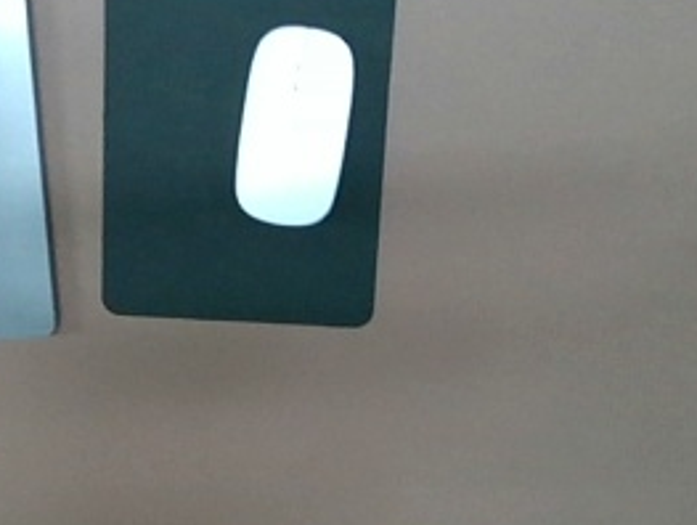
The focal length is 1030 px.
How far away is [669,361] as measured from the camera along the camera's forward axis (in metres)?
0.65

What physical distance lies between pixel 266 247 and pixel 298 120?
7.8 centimetres

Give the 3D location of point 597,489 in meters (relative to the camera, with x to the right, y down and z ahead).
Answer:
(0.150, 0.140, 0.672)

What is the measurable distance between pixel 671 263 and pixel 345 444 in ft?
0.72

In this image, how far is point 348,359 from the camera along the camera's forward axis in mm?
638

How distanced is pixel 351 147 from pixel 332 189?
2.7cm

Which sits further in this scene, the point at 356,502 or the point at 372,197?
the point at 356,502

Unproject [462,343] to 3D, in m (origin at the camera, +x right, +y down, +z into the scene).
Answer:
(0.066, 0.048, 0.640)

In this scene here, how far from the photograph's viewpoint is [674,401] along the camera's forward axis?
659 mm

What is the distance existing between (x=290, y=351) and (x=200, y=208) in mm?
105

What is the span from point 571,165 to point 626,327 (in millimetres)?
105

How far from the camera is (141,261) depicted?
0.61 m

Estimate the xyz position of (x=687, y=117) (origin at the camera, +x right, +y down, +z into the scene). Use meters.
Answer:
(0.188, -0.082, 0.612)

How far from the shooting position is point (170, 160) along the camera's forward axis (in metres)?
0.60

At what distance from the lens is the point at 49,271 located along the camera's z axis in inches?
23.57

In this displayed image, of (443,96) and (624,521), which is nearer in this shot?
(443,96)

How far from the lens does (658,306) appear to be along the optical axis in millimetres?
642

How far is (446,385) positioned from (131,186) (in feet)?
0.74

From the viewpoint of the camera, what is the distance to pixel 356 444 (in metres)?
0.65

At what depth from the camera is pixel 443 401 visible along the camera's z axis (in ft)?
2.13
